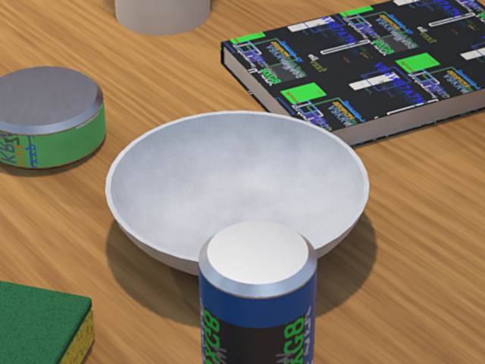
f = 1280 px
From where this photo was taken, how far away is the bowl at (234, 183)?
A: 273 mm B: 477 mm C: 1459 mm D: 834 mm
D
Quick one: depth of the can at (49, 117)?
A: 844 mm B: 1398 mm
A
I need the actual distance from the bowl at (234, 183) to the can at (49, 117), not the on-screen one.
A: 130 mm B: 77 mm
A
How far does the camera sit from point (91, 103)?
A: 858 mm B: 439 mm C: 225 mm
A
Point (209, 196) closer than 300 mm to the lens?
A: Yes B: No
B
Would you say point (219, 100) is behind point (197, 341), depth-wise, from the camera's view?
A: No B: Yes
B
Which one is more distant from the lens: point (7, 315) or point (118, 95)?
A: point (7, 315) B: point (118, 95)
B
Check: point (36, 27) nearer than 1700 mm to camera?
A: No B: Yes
B
